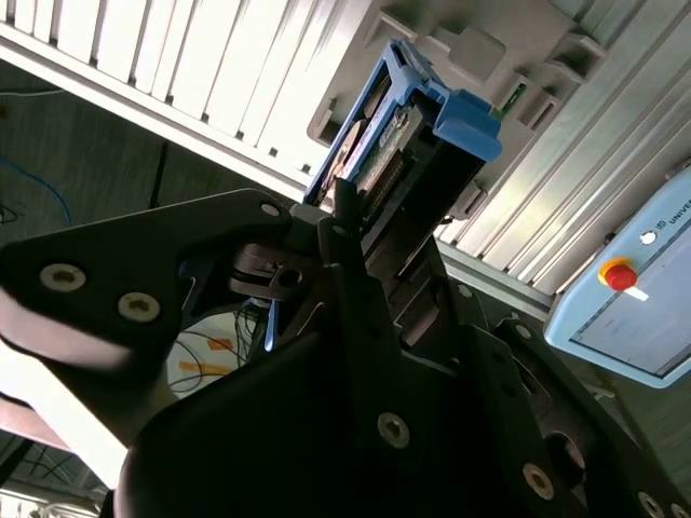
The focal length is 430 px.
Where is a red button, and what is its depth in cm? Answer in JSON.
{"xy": [620, 277], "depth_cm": 46.6}
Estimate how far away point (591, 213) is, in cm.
48.9
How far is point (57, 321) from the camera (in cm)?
6.2
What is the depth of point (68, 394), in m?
0.064
